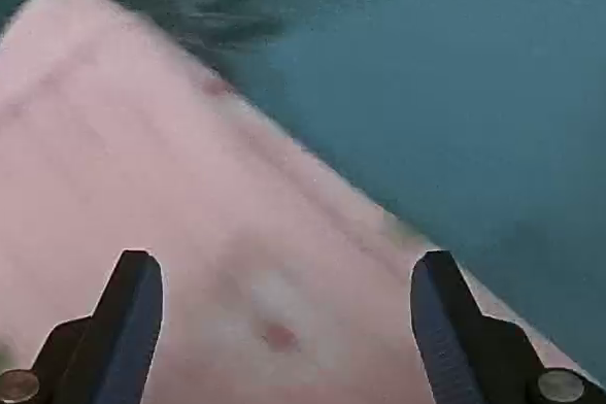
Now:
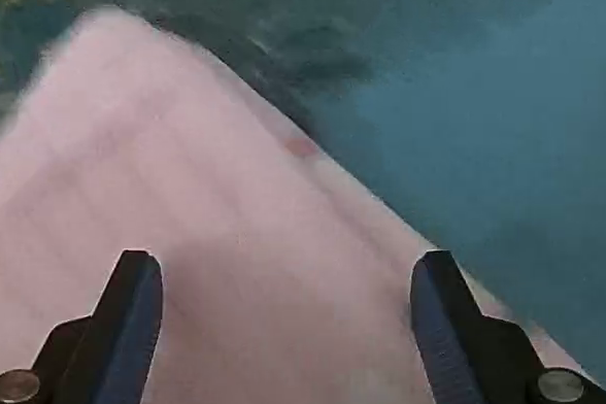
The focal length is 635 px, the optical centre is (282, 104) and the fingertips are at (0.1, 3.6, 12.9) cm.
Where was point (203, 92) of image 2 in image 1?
[143, 55]
